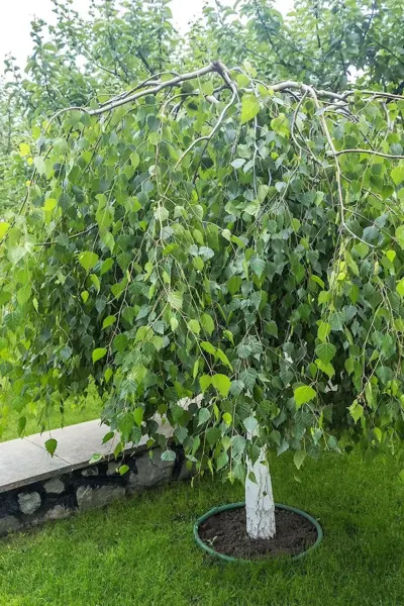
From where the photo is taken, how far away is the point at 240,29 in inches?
130

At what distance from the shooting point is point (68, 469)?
9.99ft

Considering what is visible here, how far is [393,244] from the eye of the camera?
5.09ft

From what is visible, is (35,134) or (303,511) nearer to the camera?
(35,134)

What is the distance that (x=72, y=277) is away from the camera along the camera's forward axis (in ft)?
5.48

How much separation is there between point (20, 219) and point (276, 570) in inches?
80.3

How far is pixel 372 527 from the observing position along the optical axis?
3.03m

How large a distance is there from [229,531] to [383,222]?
2.06m

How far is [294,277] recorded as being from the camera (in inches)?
62.1

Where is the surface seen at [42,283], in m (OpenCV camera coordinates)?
(-0.48, -0.06, 1.70)

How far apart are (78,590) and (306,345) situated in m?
1.64

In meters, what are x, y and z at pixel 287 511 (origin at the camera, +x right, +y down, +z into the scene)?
(0.48, 1.17, 3.16)

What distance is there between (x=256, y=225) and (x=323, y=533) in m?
2.09

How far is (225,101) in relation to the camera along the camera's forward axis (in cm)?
213

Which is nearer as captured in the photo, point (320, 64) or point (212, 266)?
point (212, 266)

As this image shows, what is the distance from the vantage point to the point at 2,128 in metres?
7.59

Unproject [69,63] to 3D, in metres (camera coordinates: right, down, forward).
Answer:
(-0.85, -1.53, 3.60)

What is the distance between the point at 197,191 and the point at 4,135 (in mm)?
6739

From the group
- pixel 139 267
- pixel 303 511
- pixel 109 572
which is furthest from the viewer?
pixel 303 511

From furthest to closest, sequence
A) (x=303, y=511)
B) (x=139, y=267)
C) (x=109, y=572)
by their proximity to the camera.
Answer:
(x=303, y=511) → (x=109, y=572) → (x=139, y=267)

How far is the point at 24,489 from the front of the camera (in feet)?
9.64

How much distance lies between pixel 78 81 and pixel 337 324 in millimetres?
2482
